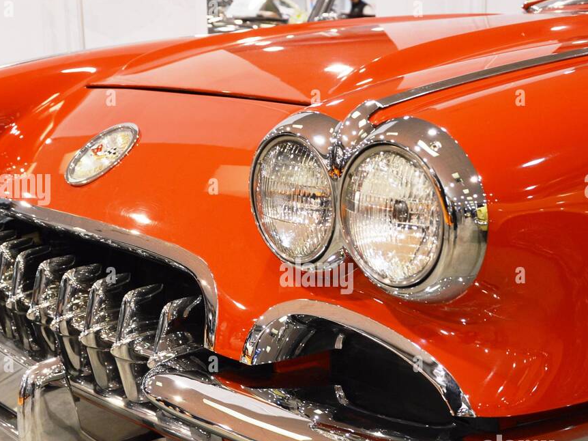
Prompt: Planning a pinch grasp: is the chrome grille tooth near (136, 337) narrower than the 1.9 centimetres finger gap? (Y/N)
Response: N

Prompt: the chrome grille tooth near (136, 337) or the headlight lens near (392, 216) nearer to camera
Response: headlight lens

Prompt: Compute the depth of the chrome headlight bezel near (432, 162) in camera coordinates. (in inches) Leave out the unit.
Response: 50.0

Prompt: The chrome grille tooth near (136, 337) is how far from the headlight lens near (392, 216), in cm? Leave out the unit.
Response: 42.0

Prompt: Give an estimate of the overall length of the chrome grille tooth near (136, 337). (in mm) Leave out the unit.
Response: 137

